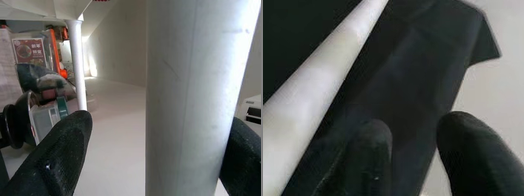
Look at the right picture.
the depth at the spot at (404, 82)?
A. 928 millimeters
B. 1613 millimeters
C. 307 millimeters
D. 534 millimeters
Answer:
C
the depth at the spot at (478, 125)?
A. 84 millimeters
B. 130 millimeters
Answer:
A
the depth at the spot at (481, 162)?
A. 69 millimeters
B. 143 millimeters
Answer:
A
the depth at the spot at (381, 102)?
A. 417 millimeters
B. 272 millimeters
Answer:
B
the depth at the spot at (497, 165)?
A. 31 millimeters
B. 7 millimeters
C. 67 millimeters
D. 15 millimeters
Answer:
C
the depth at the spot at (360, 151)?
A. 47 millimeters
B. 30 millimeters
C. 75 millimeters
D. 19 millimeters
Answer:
C
